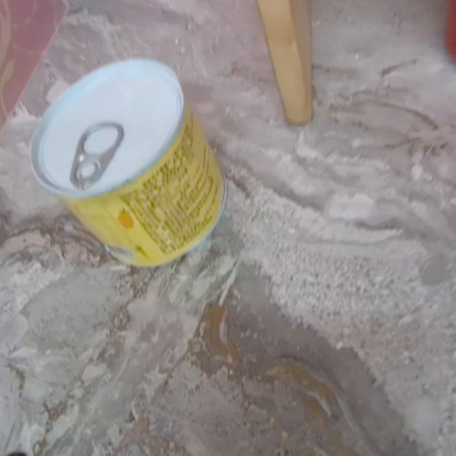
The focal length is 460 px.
The estimated width of the tin at x=121, y=151 is 6.6 cm.
The true length of the tin at x=121, y=151, not its pixel size, is 9.5 cm.
